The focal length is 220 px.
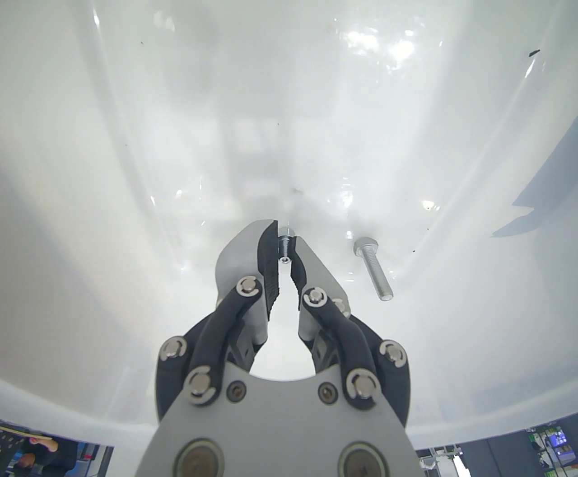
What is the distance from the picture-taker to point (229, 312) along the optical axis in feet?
0.263

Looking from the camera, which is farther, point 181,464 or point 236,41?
point 236,41

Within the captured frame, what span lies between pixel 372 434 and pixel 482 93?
5.19 inches

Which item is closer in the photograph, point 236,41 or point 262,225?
point 236,41

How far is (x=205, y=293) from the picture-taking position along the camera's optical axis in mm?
178

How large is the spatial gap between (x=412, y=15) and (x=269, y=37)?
0.051 meters

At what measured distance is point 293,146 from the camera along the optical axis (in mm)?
100

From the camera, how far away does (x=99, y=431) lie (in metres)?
0.089

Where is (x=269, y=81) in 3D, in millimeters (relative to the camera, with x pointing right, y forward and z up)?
(-5, 83, 63)

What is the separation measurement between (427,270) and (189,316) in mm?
210

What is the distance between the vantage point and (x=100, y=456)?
3.356 meters

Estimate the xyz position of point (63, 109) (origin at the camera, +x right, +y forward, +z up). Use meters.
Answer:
(-0.096, 0.086, 0.058)

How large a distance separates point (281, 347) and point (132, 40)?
0.893ft

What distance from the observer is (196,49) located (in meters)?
0.075

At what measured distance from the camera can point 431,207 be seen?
0.404 ft

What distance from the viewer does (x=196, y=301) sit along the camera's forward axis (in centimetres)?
18.6

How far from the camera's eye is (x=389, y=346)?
0.242ft

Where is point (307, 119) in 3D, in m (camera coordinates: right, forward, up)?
(0.011, 0.092, 0.052)

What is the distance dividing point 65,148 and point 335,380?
15.3cm

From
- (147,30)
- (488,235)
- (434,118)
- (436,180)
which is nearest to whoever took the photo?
(147,30)

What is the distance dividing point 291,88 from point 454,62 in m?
0.065

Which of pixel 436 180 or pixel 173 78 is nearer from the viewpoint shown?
pixel 173 78

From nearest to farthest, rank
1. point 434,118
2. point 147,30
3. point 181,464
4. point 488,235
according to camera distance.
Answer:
point 181,464
point 147,30
point 434,118
point 488,235
